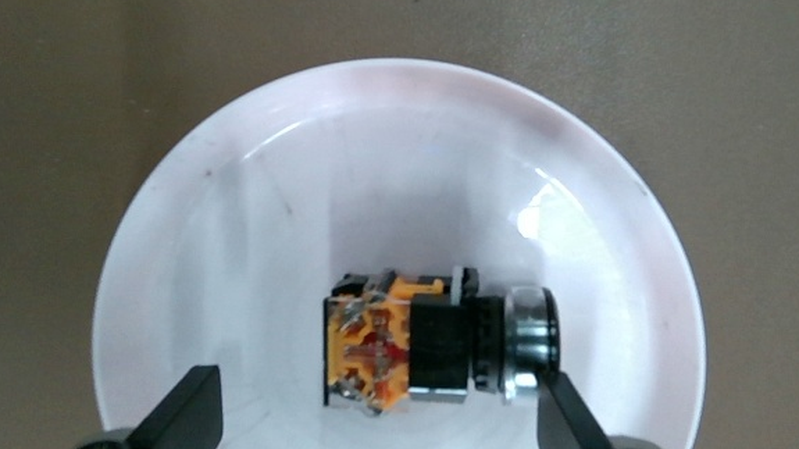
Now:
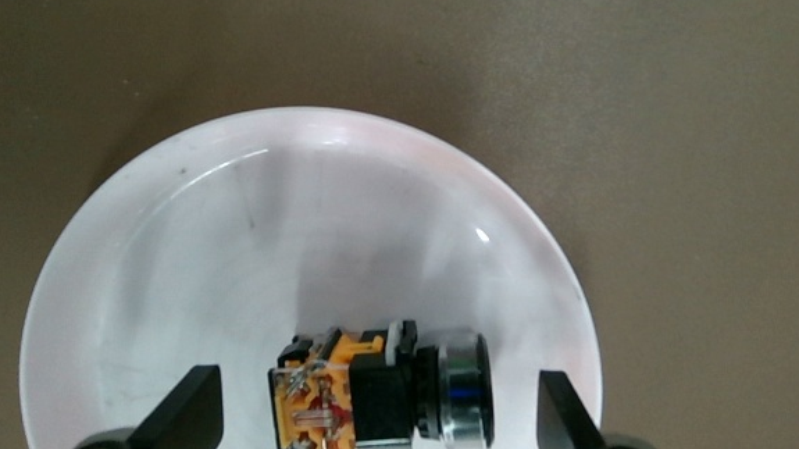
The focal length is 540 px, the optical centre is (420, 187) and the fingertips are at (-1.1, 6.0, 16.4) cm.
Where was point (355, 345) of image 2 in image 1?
[412, 286]
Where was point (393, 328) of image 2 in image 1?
[456, 273]
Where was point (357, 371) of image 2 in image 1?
[420, 307]
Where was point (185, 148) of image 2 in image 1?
[204, 145]
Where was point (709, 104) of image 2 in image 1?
out of view
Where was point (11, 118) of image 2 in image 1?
[34, 167]
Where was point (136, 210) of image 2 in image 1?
[174, 223]
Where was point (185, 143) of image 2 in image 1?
[202, 140]
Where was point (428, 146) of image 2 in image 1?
[447, 78]
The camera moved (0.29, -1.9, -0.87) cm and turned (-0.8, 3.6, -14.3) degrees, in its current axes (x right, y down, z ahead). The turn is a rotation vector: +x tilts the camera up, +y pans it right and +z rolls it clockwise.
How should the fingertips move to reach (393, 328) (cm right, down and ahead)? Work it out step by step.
In image 1: (456, 273)
Lens distortion: small
With the camera's turn undone = (456, 273) rotated by (0.8, -3.6, 14.3) degrees = (401, 267)
Parallax in y = 267 − 328 = -61 px
Pixels from centre = 267 − 187 = 80 px
Depth = (focal length × move down − pixels from centre × move ahead) / parallax = (540 × (-1.9) − 80 × (-0.87)) / (-61) = (-1026 − (-69.6)) / (-61) = -956.4 / (-61) = 15.7 cm
Right of the camera = (x − centre x) × depth / focal length = (393 − 420) × 15.7 / 540 = -0.8 cm
Down from the camera = (y − centre y) × depth / focal length = (328 − 187) × 15.7 / 540 = 4.1 cm
From the fingertips = (right, down, depth) − fingertips = (-0.8, 4.1, 15.7) − (-1.1, 6.0, 16.4) = (0.3, -1.9, -0.7) cm
Between the fingers? no
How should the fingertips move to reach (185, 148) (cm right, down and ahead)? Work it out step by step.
In image 1: (204, 145)
Lens distortion: small
With the camera's turn undone = (204, 145) rotated by (0.8, -3.6, 14.3) degrees = (182, 78)
Parallax in y = 78 − 148 = -70 px
Pixels from centre = 78 − 187 = -109 px
Depth = (focal length × move down − pixels from centre × move ahead) / parallax = (540 × (-1.9) − (-109) × (-0.87)) / (-70) = (-1026 − 94.83) / (-70) = -1120.83 / (-70) = 16.0 cm
Right of the camera = (x − centre x) × depth / focal length = (185 − 420) × 16.0 / 540 = -7.0 cm
Down from the camera = (y − centre y) × depth / focal length = (148 − 187) × 16.0 / 540 = -1.2 cm
From the fingertips = (right, down, depth) − fingertips = (-7.0, -1.2, 16.0) − (-1.1, 6.0, 16.4) = (-5.9, -7.2, -0.4) cm
Between the fingers? no
